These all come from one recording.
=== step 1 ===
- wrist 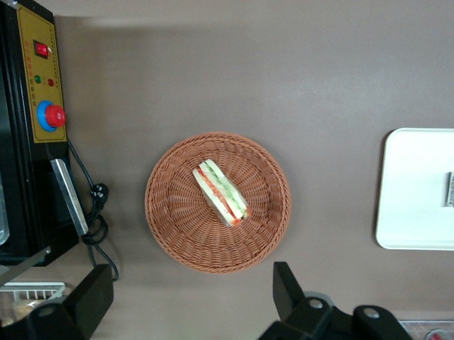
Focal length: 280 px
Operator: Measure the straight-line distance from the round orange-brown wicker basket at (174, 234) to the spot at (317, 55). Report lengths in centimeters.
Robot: 47.4
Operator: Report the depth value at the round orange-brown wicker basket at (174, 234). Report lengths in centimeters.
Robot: 58.9
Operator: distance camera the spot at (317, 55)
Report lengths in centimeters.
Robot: 55.1
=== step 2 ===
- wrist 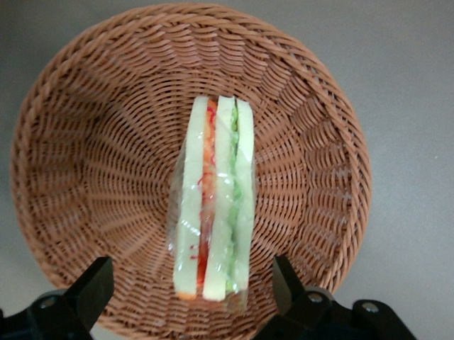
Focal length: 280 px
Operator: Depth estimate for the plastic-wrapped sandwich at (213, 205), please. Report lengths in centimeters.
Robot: 17.7
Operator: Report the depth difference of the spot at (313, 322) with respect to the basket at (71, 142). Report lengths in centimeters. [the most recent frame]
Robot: -15.7
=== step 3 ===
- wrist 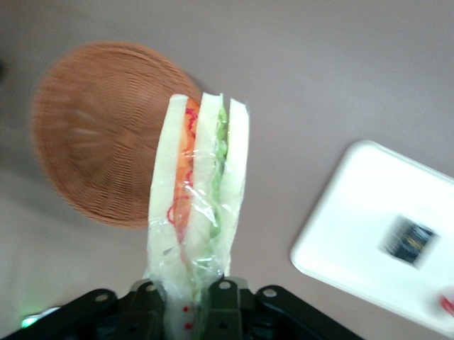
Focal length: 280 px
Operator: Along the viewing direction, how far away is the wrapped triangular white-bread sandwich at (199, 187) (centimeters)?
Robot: 12.4
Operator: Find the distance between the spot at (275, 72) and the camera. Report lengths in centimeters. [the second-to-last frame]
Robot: 21.0
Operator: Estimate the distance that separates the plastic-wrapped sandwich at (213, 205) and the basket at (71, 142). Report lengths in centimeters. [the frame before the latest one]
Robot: 15.5
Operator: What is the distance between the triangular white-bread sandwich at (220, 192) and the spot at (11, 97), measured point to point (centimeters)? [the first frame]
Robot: 37.7
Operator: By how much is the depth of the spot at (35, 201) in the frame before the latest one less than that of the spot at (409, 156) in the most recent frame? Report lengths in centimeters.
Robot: 21.5
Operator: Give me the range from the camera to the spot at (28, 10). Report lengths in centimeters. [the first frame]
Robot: 47.0
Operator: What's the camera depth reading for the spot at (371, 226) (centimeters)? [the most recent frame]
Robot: 48.3
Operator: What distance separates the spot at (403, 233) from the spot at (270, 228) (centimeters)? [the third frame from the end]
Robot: 29.5
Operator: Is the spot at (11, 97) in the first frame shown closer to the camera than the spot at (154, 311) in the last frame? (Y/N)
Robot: N
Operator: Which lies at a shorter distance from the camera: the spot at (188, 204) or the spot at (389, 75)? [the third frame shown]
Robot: spot at (188, 204)
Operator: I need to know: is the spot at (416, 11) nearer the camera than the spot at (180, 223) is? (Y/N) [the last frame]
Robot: N
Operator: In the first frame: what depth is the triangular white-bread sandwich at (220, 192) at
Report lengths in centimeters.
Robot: 51.3
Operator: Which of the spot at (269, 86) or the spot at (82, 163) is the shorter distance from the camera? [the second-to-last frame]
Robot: spot at (269, 86)
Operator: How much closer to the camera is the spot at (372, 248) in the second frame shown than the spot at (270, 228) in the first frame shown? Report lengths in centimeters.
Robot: 30.6
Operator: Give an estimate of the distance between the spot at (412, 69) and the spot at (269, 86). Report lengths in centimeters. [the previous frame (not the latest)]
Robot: 13.0
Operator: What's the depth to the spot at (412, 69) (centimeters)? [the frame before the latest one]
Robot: 24.0
